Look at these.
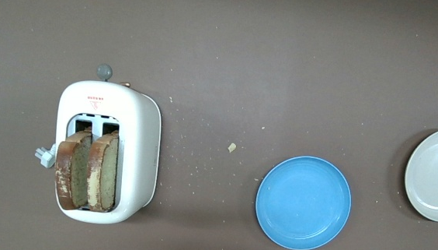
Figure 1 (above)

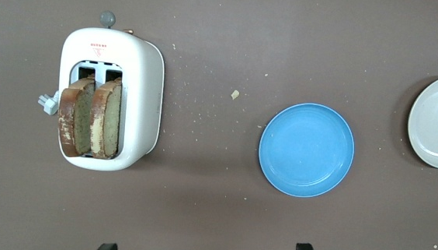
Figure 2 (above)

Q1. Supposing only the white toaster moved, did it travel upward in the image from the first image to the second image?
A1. yes

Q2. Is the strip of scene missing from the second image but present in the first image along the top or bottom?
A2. top

